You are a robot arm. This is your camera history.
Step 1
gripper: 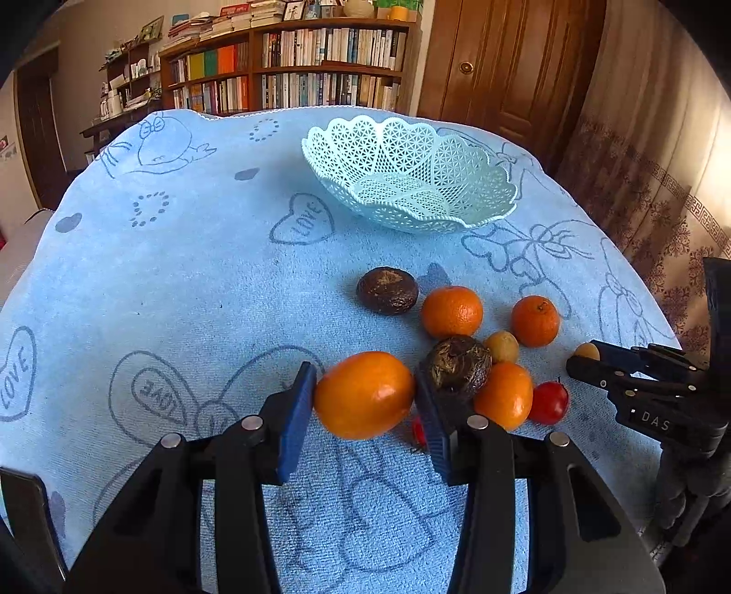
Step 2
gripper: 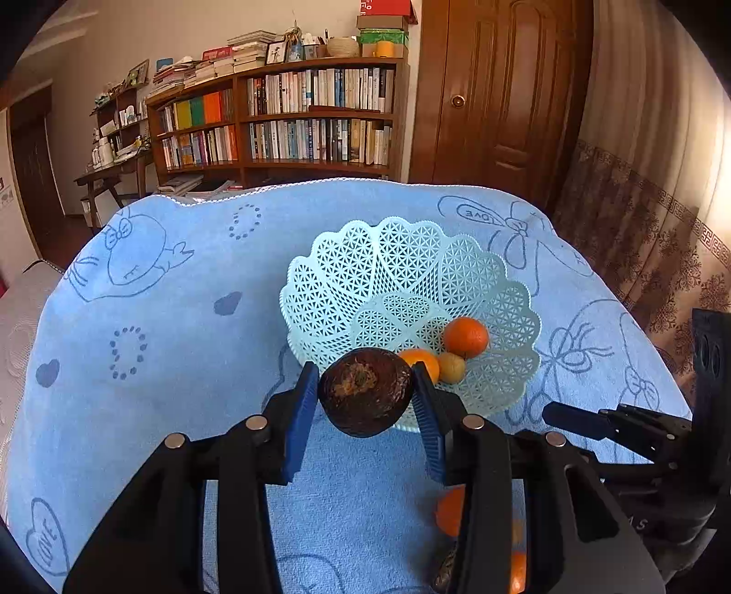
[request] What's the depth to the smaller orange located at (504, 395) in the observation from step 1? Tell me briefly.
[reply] Maybe 5.1 in.
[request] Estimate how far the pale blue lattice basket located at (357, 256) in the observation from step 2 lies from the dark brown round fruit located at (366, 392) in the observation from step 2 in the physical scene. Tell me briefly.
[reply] Approximately 7.6 in.
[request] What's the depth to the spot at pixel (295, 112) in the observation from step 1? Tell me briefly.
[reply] Roughly 16.6 in from the viewpoint.
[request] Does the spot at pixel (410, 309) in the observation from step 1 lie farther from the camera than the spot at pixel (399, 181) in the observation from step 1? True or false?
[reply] False
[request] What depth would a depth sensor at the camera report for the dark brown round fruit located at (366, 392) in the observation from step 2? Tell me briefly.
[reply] 4.3 in, roughly.
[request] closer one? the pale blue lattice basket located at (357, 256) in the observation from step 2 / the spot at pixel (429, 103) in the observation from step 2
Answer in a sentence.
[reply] It looks like the pale blue lattice basket located at (357, 256) in the observation from step 2 is nearer.
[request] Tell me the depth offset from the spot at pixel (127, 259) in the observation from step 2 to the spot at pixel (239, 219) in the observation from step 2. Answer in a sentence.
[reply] It's 4.6 in farther away.
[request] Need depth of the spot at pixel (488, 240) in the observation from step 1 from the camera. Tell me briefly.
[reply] Roughly 10.3 in.
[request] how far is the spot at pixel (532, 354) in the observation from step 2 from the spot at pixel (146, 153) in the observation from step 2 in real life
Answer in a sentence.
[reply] That's roughly 86.9 in.
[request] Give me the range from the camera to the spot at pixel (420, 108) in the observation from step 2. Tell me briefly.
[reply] About 44.1 in.
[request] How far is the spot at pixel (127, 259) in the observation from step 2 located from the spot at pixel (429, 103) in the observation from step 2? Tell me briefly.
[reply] About 54.1 in.
